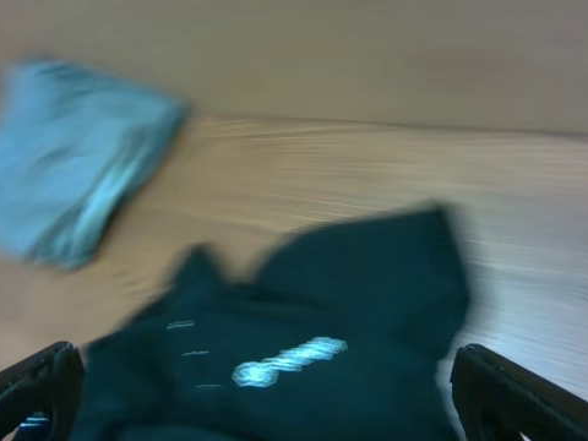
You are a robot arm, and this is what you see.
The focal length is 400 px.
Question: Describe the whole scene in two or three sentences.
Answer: A dark, rumpled piece of cloth with pale markings lies on a light wood-look surface, between two black gripper fingertips at the lower corners. A light blue piece of cloth, which looks folded, sits at the upper left. The picture is blurry, and a plain beige area runs along the top.

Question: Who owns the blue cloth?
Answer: The photo can't show who owns the blue cloth, so I can't tell.

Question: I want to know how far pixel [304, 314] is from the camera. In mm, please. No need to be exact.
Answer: about 410 mm

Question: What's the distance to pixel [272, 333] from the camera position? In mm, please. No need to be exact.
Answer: about 410 mm

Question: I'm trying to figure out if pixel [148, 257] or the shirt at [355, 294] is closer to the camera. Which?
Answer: the shirt at [355, 294]

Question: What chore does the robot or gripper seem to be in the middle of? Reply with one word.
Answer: Folding

